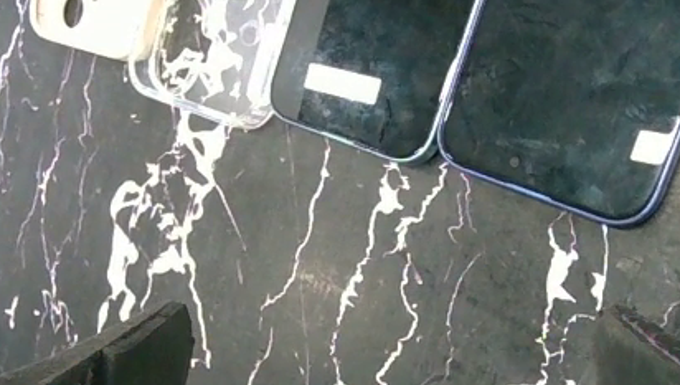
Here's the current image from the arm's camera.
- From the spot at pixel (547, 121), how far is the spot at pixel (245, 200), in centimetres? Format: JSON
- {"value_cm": 12.7}
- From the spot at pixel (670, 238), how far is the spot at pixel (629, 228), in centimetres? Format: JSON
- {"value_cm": 1.2}
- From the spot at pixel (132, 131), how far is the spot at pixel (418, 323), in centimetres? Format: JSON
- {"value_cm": 16.1}
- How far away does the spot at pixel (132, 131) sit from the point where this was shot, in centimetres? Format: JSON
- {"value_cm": 32.5}
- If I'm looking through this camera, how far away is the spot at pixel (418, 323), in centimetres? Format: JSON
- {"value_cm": 23.6}
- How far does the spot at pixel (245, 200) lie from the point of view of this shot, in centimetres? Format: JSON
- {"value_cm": 28.5}
